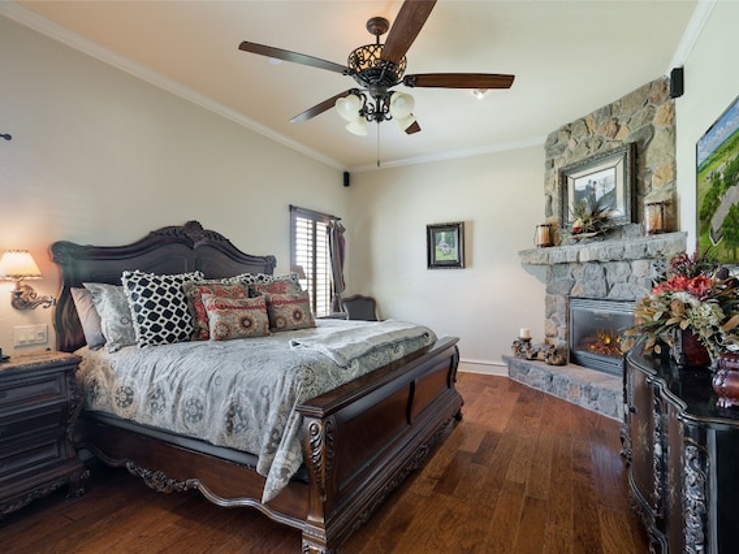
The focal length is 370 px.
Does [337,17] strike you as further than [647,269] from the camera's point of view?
No

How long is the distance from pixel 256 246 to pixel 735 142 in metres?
3.88

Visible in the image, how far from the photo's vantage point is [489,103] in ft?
11.7

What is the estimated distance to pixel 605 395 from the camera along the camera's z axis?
328 cm

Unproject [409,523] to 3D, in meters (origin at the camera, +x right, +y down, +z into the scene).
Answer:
(0.21, 1.28, 1.92)

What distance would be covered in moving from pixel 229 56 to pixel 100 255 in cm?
178

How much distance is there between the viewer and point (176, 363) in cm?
204

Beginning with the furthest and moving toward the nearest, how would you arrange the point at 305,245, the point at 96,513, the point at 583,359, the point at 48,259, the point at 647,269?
the point at 305,245 → the point at 583,359 → the point at 647,269 → the point at 48,259 → the point at 96,513

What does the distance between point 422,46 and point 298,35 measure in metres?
0.88

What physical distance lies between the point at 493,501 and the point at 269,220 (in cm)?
352

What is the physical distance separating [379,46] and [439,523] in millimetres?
2619

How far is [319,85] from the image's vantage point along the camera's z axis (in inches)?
127

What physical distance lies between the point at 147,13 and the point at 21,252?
1687 millimetres

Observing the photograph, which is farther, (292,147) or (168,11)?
(292,147)

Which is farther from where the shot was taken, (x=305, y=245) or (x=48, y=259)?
(x=305, y=245)

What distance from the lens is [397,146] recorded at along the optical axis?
4.77 meters

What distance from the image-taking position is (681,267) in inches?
69.1

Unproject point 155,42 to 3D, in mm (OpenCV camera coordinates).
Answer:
(-1542, -1693, 2687)

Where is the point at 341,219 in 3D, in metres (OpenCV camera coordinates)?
(-0.42, -0.88, 5.61)

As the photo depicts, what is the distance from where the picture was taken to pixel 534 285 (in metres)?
4.50

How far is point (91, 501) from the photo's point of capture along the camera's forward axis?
215cm

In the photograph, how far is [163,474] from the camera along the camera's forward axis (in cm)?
210

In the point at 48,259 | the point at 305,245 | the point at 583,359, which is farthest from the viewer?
the point at 305,245
